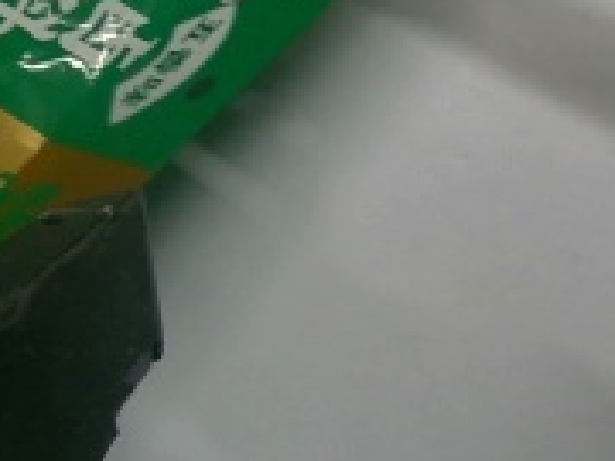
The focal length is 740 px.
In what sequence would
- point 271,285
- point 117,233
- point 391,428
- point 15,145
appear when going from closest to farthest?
point 117,233 → point 391,428 → point 271,285 → point 15,145

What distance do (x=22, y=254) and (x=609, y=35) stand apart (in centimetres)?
15.1

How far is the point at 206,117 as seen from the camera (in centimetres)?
15.2

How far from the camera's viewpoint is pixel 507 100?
17.4cm

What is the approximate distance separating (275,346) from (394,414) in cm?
2.9

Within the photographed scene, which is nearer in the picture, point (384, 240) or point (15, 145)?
point (384, 240)

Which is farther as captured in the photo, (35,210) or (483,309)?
(35,210)

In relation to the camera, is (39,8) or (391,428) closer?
(391,428)

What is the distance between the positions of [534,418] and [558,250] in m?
0.036

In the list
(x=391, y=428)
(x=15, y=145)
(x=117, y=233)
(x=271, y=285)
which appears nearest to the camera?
(x=117, y=233)

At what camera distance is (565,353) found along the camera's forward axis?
0.141 m

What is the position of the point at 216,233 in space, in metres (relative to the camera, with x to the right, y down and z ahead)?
(-0.019, 0.001, 0.175)

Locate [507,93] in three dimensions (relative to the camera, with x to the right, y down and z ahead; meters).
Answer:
(0.049, -0.033, 0.175)

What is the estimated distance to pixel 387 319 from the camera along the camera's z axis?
154 mm

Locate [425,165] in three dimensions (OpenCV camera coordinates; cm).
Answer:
(2.8, -1.5, 17.0)

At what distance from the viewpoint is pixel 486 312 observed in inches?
5.88

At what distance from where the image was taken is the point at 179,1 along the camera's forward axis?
0.652 ft

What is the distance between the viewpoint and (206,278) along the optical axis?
0.558 ft

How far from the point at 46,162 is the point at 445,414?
0.352 feet

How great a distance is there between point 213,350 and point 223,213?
1.30 inches

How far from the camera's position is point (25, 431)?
0.072 meters

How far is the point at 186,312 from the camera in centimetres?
16.7
